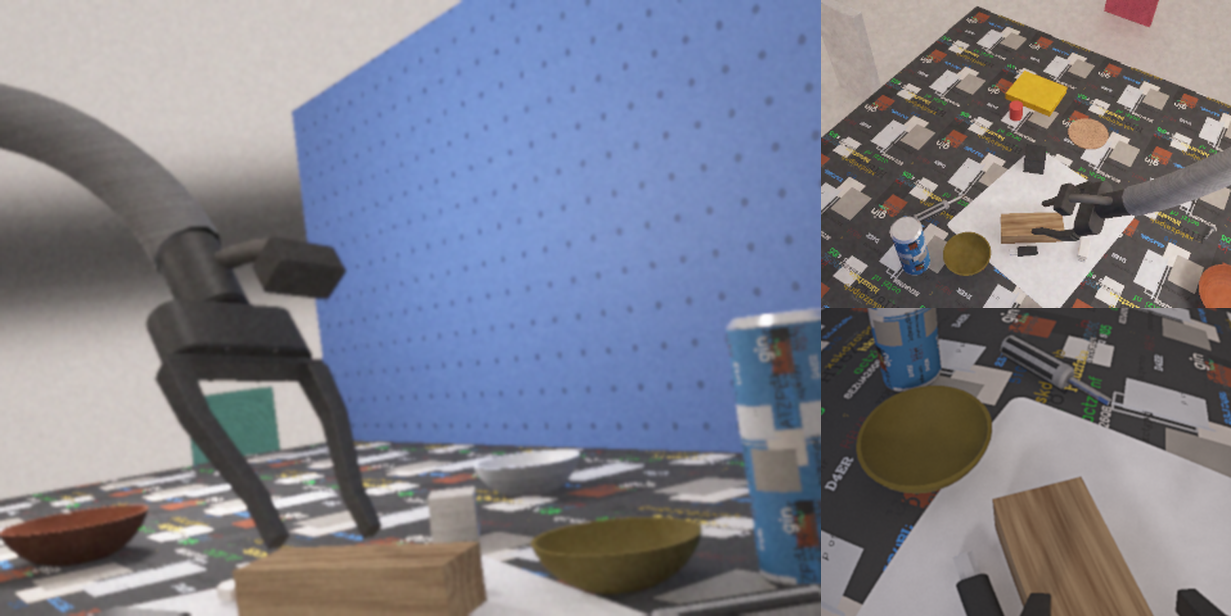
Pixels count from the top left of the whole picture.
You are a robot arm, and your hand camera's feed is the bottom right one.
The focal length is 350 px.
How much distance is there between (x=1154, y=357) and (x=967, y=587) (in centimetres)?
29.2

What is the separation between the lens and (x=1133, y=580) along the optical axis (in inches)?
6.04

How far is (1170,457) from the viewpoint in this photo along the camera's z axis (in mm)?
246

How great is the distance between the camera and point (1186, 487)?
22.8 cm

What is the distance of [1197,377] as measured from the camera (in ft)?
1.046

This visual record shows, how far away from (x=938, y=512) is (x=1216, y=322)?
17.60 inches

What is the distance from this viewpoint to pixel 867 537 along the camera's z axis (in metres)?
0.197

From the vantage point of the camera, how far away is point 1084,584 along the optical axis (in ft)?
0.499

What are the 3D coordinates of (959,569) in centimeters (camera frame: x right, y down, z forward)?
(-3.6, 5.6, 17.7)

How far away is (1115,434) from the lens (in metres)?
0.258

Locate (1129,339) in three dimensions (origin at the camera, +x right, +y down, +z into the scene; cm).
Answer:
(11.0, -13.6, 35.4)

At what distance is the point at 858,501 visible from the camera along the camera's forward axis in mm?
212

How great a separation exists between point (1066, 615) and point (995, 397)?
0.614 feet
